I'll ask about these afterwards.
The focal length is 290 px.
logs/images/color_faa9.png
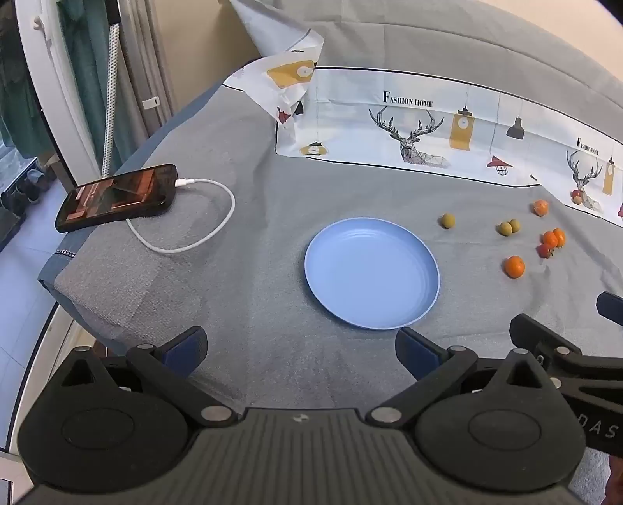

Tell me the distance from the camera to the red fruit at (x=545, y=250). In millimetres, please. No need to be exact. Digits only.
421
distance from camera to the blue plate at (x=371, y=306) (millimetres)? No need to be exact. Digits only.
379
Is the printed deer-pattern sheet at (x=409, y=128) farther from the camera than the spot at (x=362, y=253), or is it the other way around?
printed deer-pattern sheet at (x=409, y=128)
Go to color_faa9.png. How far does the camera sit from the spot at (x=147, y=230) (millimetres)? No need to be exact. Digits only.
265
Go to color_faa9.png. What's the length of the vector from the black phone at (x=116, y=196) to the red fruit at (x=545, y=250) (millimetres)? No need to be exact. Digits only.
702
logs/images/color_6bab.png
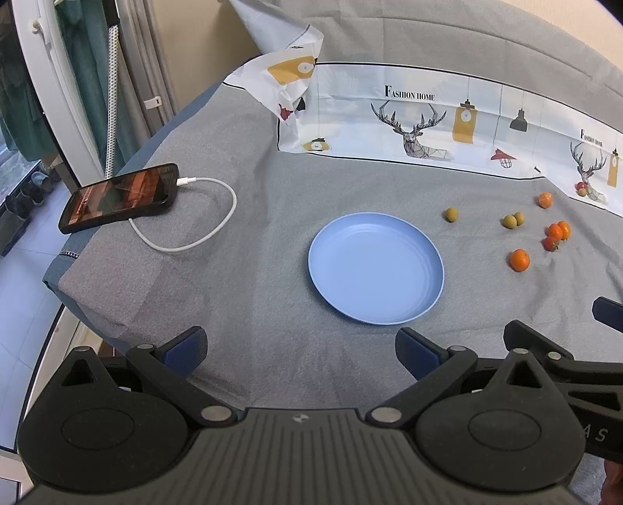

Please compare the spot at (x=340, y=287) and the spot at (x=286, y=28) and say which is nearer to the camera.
spot at (x=340, y=287)
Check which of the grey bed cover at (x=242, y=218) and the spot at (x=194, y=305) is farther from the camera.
grey bed cover at (x=242, y=218)
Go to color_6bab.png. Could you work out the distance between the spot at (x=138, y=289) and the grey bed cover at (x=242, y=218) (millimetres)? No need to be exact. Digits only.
191
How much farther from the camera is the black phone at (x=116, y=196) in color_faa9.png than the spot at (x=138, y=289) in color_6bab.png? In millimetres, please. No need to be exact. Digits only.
38
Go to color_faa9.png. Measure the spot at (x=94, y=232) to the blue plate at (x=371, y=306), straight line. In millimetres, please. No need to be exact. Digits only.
351
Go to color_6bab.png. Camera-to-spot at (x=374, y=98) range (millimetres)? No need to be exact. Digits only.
607
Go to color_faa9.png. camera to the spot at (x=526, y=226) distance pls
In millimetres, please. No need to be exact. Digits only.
478
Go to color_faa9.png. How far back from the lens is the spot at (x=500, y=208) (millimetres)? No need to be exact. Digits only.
510
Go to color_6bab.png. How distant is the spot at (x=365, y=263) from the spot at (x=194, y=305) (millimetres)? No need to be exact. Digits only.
245
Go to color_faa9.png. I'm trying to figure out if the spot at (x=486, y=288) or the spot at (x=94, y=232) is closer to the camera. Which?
spot at (x=94, y=232)
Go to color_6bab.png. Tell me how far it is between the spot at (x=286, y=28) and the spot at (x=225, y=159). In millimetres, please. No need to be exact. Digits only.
408
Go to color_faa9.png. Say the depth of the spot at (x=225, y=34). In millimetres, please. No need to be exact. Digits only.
667
